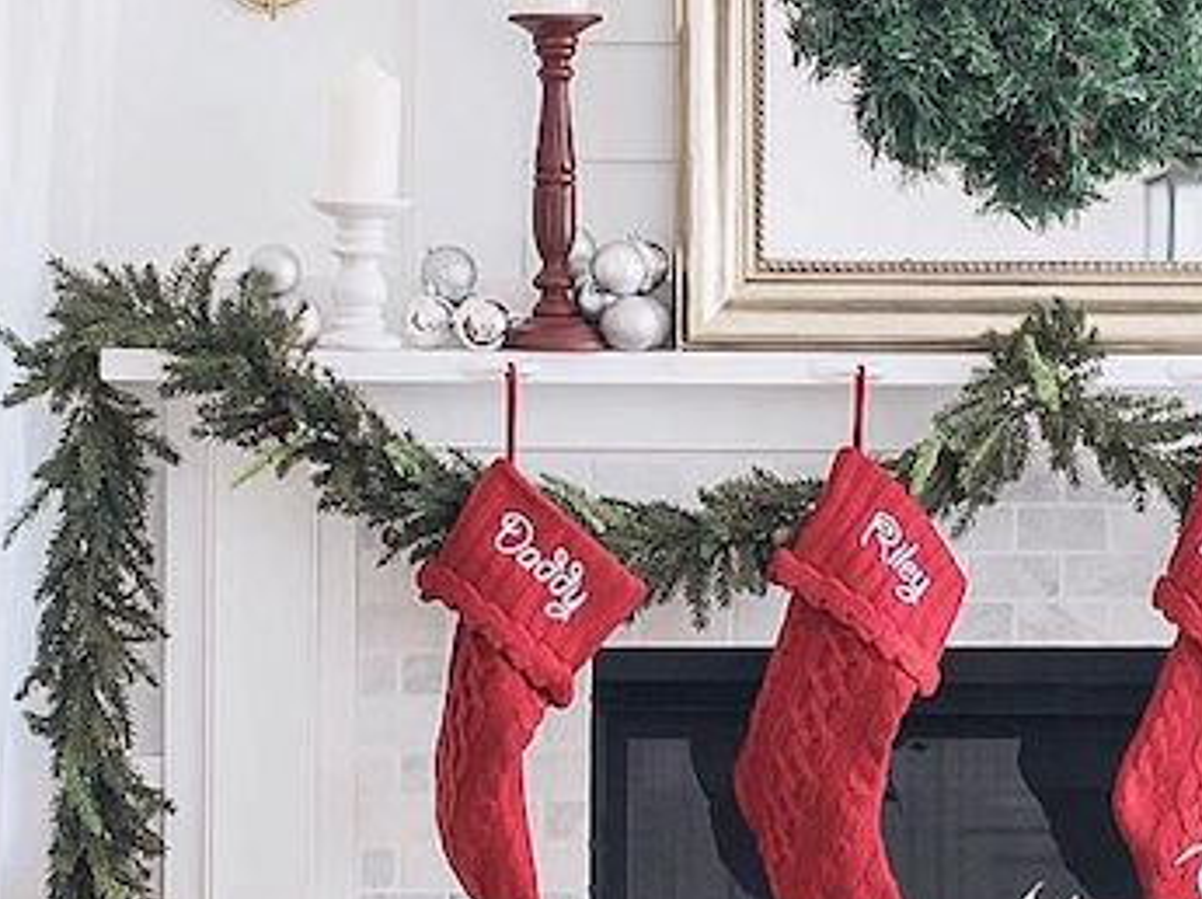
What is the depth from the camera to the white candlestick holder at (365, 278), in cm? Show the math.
Edges: (360, 205), (360, 350)
True span across the view ~ 12.9 cm
Apparent span = 350 - 205 = 145 px
Focal length ~ 3710 px
Depth = focal length * true span / apparent span = 3710 * 12.9 / 145 = 330.1 cm
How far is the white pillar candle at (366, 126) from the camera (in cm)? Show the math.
Edges: (372, 60), (355, 210)
True span across the view ~ 13.2 cm
Apparent span = sqrt((372 - 355)**2 + (210 - 60)**2) = 151 px
Depth = focal length * true span / apparent span = 3710 * 13.2 / 151 = 324.3 cm
